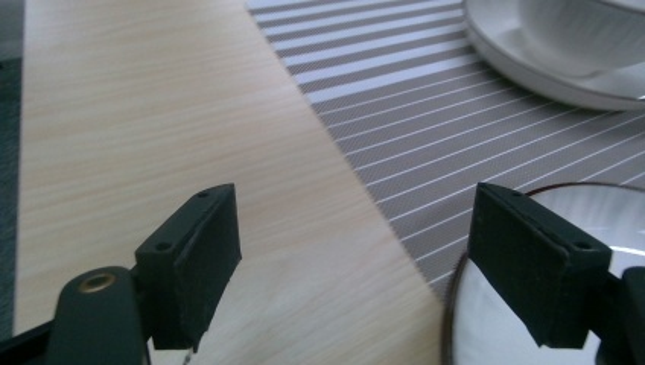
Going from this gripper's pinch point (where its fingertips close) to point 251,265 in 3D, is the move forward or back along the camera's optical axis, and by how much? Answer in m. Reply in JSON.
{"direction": "forward", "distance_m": 0.049}

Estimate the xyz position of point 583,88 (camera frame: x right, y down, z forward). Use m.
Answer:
(0.172, -0.061, 0.215)

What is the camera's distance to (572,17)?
0.703 ft

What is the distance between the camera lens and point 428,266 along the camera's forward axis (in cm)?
16.9

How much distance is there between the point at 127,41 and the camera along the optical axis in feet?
0.839

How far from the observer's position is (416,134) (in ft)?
0.733

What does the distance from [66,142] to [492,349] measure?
248mm

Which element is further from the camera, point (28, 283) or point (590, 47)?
point (590, 47)

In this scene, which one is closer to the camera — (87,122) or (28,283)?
(28,283)

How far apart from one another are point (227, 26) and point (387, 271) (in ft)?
0.787

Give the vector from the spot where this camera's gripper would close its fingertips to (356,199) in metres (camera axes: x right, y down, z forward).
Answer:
(0.010, 0.004, 0.077)

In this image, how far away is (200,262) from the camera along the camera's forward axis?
7.1cm

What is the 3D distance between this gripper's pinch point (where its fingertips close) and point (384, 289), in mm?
69

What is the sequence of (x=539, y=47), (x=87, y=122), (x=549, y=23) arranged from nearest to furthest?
1. (x=87, y=122)
2. (x=549, y=23)
3. (x=539, y=47)

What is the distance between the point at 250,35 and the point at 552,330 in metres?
0.281

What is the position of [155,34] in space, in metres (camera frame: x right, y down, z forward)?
(-0.134, -0.120, 0.265)

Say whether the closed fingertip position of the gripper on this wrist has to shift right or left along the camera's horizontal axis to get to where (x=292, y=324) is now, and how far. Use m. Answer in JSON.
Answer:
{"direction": "left", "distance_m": 0.024}

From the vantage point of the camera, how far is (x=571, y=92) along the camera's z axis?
0.220 m

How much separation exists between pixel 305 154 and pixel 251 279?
8.3 cm

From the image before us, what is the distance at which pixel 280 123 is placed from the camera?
0.218 metres

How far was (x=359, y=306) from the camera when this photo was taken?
15.5 cm

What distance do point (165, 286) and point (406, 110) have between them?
0.210m

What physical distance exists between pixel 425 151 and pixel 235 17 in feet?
0.672

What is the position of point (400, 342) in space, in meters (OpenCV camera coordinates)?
(0.036, 0.073, 0.147)

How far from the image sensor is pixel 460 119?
236mm

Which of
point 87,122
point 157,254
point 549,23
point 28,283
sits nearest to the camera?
point 157,254

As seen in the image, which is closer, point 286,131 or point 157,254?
point 157,254
